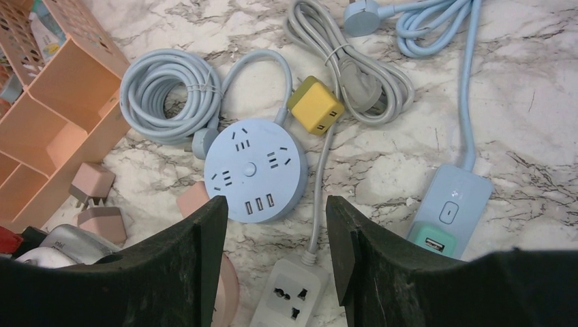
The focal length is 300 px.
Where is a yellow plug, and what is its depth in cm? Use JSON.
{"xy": [313, 105], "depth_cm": 28.4}
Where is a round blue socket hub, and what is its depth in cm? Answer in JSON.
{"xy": [255, 163], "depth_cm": 30.0}
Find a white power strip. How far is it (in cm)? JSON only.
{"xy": [292, 296], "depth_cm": 27.0}
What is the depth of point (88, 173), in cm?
37.3
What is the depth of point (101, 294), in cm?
4.9
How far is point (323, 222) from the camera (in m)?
0.299
